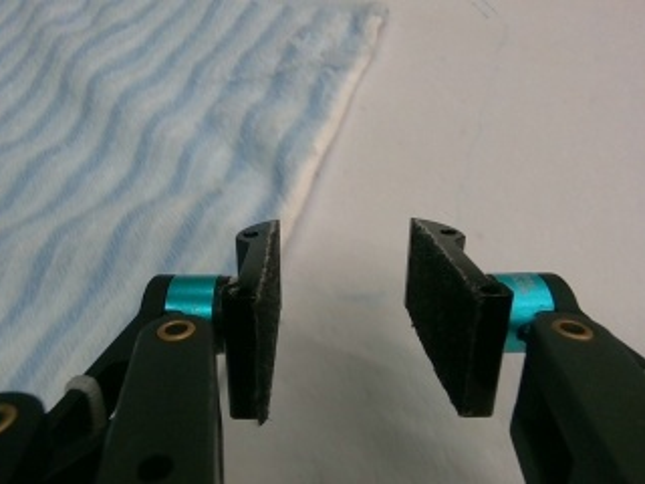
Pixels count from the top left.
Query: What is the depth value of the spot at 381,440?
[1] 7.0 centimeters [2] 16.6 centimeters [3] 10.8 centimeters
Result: [3] 10.8 centimeters
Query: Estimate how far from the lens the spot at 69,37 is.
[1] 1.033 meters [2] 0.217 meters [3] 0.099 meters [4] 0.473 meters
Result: [2] 0.217 meters
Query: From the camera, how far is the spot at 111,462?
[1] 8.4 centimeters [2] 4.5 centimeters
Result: [2] 4.5 centimeters
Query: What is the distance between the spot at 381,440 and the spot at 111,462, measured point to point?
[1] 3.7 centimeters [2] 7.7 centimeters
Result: [2] 7.7 centimeters
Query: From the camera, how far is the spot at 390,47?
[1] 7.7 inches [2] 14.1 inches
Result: [1] 7.7 inches
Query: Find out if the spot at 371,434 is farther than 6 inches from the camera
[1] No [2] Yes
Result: [1] No
